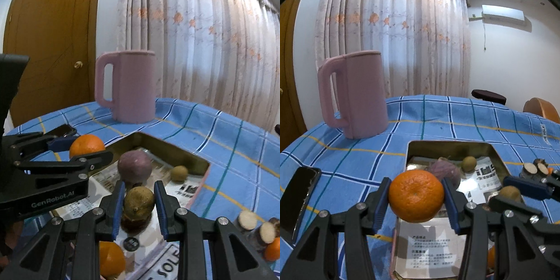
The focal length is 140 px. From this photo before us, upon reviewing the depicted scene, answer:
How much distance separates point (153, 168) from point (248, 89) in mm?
1655

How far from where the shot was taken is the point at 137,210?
0.308ft

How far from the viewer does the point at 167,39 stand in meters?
0.838

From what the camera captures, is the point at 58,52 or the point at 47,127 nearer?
the point at 47,127

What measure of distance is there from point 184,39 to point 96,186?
115.4 cm

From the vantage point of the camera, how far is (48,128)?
34.5cm

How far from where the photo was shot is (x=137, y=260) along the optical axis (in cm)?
10.5

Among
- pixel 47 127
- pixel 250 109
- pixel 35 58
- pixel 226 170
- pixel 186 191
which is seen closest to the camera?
pixel 186 191

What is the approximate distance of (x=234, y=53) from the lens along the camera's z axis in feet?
2.914

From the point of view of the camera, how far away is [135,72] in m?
0.339

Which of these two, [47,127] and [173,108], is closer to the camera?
[47,127]

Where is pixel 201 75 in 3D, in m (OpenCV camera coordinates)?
(0.528, -0.569, 1.033)

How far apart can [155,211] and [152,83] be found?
1.097 ft

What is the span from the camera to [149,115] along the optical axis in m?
0.414

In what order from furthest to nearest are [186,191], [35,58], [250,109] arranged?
[250,109], [35,58], [186,191]

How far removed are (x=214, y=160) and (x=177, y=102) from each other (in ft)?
0.823

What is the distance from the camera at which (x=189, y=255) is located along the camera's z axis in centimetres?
3.9

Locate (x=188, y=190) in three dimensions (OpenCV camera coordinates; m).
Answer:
(0.072, 0.074, 0.187)

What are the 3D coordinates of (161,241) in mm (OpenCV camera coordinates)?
(25, 114, 125)

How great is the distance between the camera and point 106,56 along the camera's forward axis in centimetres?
30.8

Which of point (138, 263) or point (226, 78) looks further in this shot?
point (226, 78)

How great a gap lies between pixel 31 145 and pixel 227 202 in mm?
277

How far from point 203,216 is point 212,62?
1.253 metres
